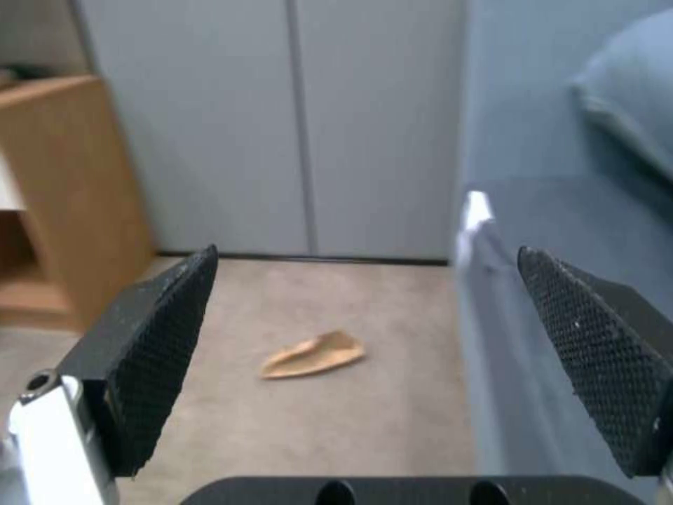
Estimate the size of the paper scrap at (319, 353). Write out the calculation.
Actual span ≈ 23.2 cm
Opposite edges: (261, 371), (359, 342)
Span in pixels = √((359 - 261)² + (371 - 342)²) = 102 px
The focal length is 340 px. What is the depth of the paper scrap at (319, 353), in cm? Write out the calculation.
Depth = focal length × actual span / span in pixels = 340 × 23.2 / 102 = 77.3 cm
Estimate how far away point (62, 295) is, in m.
0.842
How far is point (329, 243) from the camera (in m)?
1.053
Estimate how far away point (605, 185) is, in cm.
55.0
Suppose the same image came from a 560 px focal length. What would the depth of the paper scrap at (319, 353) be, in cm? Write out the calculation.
Depth = focal length × actual span / span in pixels = 560 × 23.2 / 102 = 127.4 cm
